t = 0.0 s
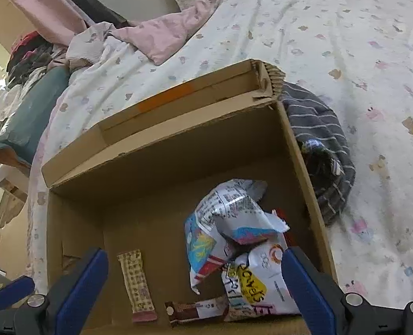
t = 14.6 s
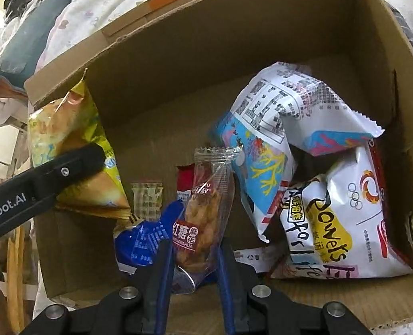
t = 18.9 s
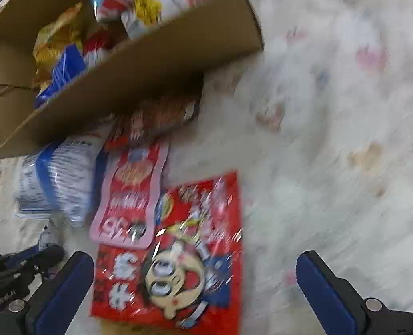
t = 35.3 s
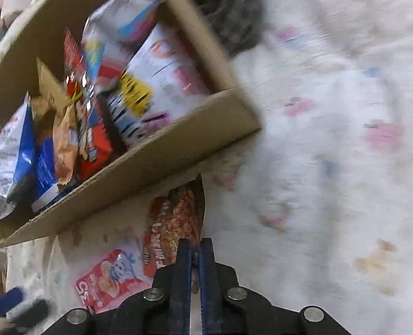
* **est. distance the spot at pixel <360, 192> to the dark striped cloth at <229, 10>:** 17 centimeters
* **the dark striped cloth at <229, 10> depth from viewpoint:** 17 centimeters
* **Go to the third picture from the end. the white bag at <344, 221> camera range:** 11 centimeters
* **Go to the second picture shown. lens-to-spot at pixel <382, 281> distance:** 11 centimeters
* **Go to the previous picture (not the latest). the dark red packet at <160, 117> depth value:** 18 centimeters
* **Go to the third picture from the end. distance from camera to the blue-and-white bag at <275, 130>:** 11 centimeters
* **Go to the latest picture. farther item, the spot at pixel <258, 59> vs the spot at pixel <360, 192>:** The spot at pixel <258, 59>
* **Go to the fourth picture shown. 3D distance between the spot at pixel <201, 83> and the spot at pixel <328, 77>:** 10 centimeters
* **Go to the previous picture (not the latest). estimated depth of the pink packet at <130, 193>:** 18 centimeters
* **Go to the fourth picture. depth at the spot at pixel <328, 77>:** 16 centimeters
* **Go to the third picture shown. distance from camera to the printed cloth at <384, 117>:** 12 centimeters
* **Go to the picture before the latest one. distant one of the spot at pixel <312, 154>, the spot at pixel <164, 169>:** The spot at pixel <164, 169>
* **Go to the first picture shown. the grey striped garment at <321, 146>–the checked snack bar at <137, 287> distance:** 27 centimeters
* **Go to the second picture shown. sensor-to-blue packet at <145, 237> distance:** 18 centimeters
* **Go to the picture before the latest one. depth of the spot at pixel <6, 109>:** 22 centimeters
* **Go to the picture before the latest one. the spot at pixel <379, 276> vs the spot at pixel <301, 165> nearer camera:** The spot at pixel <379, 276>
